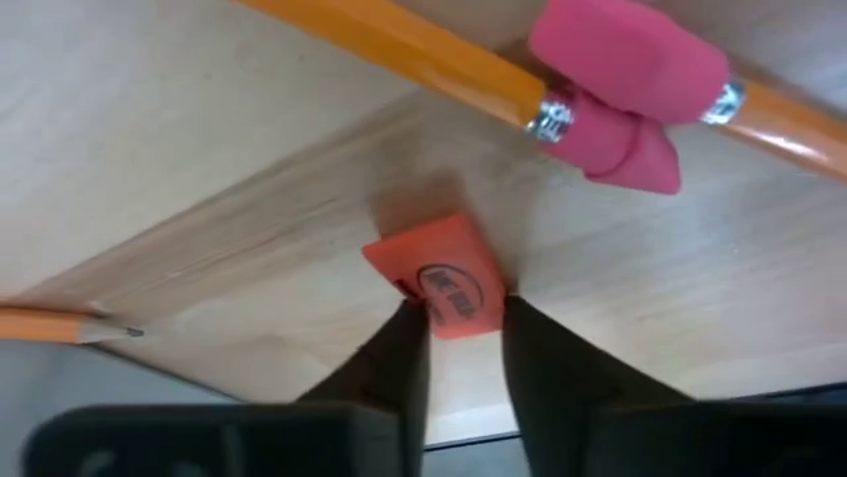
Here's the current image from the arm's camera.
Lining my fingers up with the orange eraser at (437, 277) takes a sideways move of 0.8cm left.
